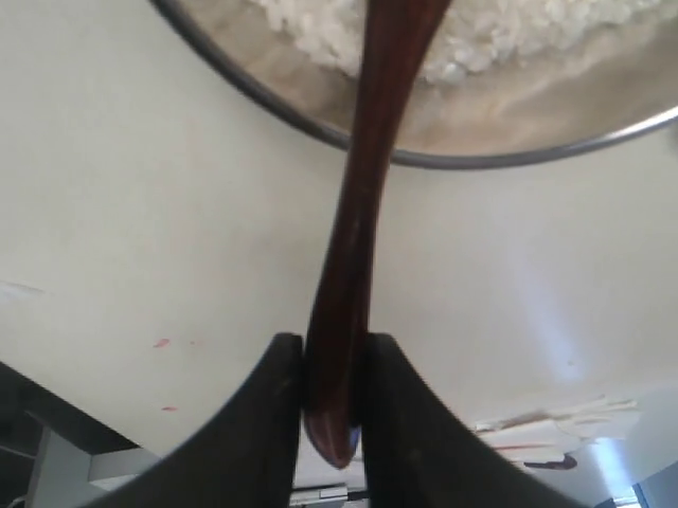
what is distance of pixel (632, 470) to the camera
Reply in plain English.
Depth: 87.5cm.
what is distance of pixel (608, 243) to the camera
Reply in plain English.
Depth: 28.8cm.
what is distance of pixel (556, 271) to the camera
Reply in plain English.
Depth: 30.3cm.
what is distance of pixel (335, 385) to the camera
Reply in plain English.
Depth: 10.8cm.
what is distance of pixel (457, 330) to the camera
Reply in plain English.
Depth: 34.9cm.
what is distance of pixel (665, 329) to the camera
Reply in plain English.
Depth: 39.8cm.
